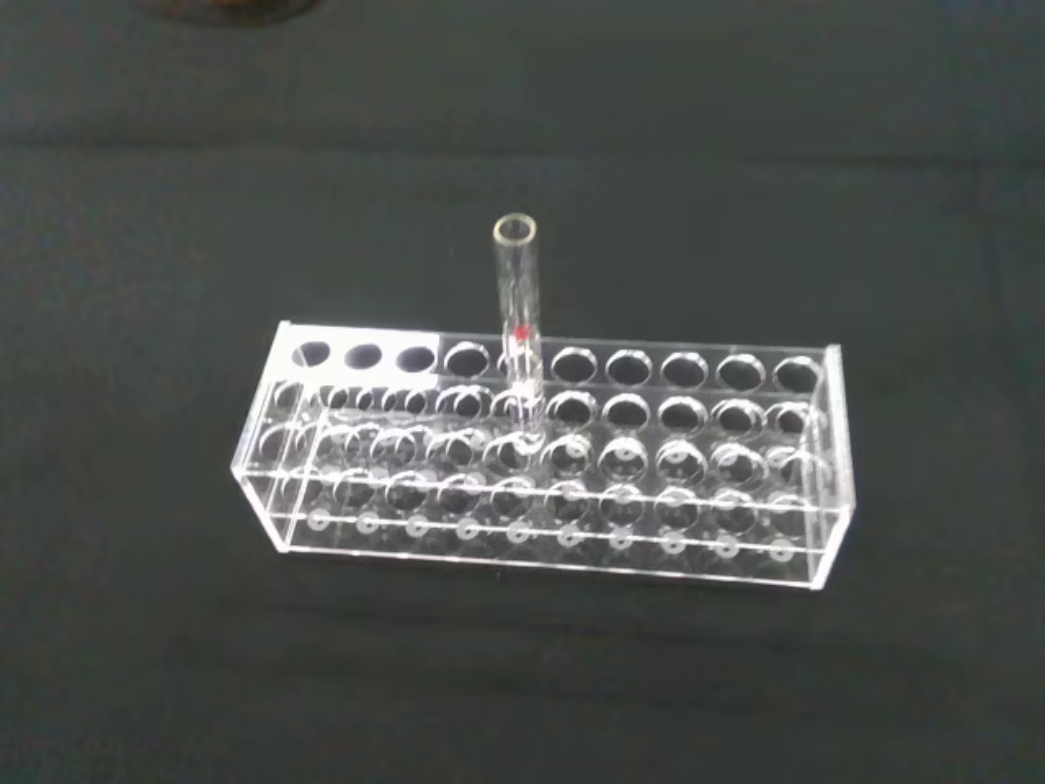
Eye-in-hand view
is the rack near (538, 466) thinner than 5 cm across Answer: No
The rack near (538, 466) — real length? Roughly is fine. Answer: 25 cm
Now find how far the rack near (538, 466) is from the test tube near (520, 320). Roughly is fine. Answer: 7 cm
Please tell me the depth of the test tube near (520, 320) as seen from the camera. Roughly is fine. Answer: 40 cm
Checking: how far is the rack near (538, 466) from my camera right now? Roughly is fine. Answer: 43 cm
